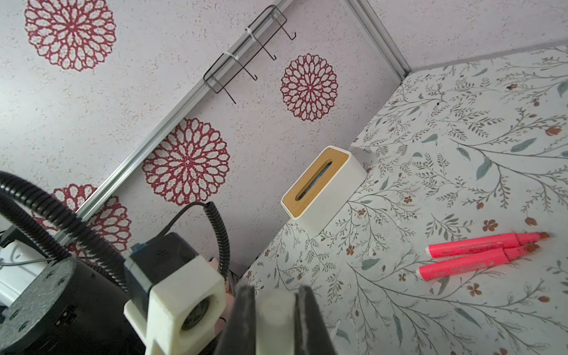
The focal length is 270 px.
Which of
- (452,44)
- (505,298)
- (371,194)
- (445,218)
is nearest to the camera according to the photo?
(505,298)

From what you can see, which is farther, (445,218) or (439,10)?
(439,10)

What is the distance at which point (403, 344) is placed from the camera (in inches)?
13.43

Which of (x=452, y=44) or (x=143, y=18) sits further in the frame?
(x=452, y=44)

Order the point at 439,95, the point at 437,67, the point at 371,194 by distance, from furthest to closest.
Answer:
1. the point at 437,67
2. the point at 439,95
3. the point at 371,194

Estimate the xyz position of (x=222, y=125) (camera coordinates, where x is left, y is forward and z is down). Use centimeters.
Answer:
(15.8, 67.9, -12.6)

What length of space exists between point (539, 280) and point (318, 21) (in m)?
0.659

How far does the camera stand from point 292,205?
608 millimetres

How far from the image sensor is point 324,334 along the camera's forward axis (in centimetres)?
7.5

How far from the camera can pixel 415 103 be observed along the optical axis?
24.57 inches

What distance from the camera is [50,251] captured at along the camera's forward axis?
0.703 ft

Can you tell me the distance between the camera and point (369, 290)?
41.7 cm

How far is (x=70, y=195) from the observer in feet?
1.992

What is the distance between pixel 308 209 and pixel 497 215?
301 mm

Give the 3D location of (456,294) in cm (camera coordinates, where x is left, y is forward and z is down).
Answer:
(-19.7, 33.2, 12.3)

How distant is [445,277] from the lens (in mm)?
352

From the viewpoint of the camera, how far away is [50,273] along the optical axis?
206 millimetres

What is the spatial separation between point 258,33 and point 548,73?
548 mm

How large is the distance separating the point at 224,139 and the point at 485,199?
21.26 inches

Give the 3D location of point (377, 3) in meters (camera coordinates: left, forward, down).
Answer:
(-0.246, 0.677, -0.428)

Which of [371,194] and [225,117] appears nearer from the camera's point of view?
[371,194]

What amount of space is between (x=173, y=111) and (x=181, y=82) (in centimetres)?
7.3

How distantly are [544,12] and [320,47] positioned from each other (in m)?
0.442
